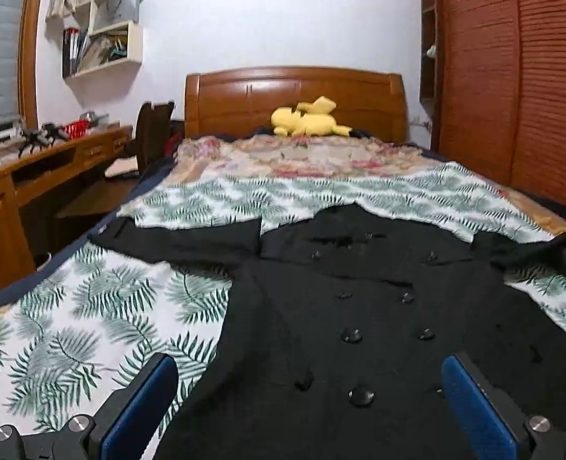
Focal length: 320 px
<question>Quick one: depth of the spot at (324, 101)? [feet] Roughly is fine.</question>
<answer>About 6 ft.</answer>
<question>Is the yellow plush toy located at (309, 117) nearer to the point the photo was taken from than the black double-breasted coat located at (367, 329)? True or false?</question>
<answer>False.</answer>
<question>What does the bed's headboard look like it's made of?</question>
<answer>Brown wood</answer>
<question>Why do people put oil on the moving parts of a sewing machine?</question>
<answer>Oil reduces friction, so the parts move smoothly and wear out more slowly.</answer>
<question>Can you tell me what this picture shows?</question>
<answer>A bedroom where a black garment with buttons is spread out on a bed with a leafy white-and-green cover, with a yellow plush toy near the headboard and a wooden desk to the left.</answer>
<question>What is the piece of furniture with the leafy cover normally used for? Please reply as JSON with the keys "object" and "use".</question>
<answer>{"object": "bed", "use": "sleeping and resting"}</answer>
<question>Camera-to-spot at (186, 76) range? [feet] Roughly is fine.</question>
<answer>About 6 ft.</answer>
